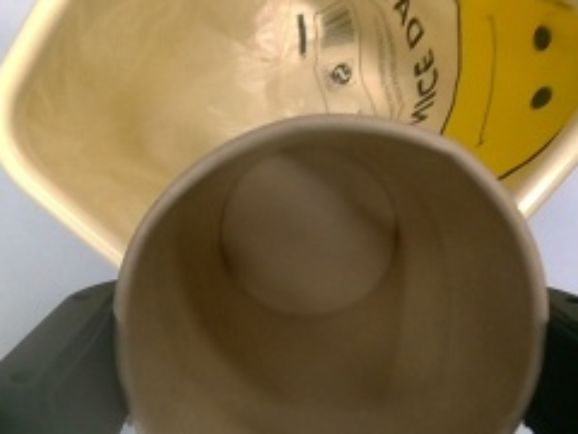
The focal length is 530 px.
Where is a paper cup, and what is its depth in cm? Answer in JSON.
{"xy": [328, 341], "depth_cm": 16.6}
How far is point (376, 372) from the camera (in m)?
0.145
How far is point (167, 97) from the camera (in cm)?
28.5
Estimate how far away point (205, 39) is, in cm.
28.1
